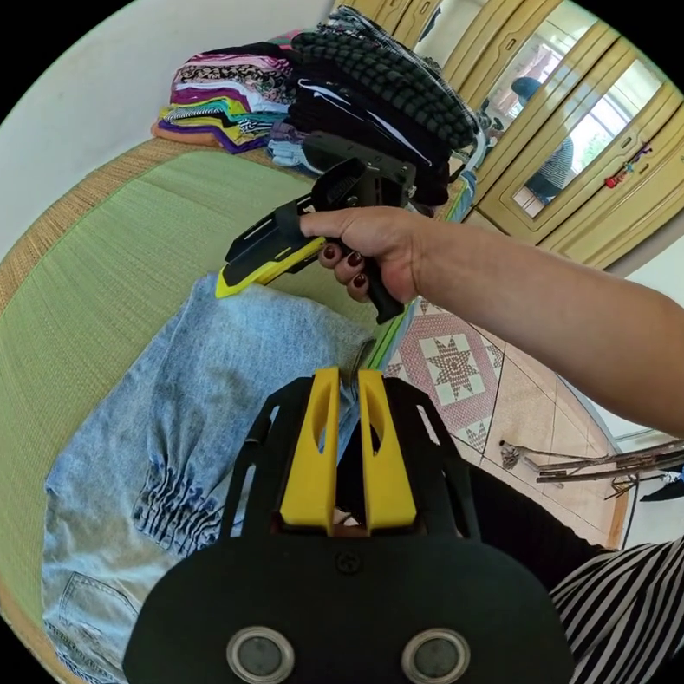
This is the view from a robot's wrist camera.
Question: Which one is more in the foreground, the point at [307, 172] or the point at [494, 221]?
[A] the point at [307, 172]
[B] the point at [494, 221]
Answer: [A] the point at [307, 172]

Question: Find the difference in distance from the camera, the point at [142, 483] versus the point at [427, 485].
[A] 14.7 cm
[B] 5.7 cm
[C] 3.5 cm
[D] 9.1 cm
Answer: [A] 14.7 cm

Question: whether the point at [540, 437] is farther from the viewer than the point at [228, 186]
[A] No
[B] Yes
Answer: [B] Yes

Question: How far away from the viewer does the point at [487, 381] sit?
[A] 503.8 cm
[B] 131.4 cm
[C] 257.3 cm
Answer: [B] 131.4 cm

